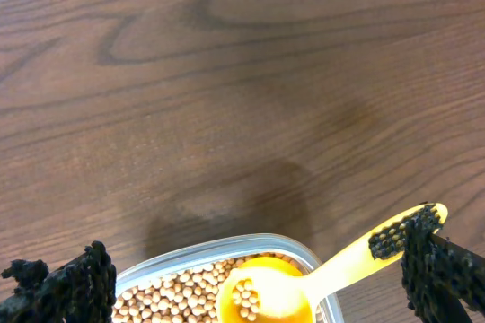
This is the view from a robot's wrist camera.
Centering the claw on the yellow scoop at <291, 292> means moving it 2.7 centimeters right and 7.8 centimeters down.
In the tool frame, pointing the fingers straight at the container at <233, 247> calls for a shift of 0.9 centimeters left and 5.5 centimeters down.
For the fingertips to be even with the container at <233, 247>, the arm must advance 7.3 centimeters.
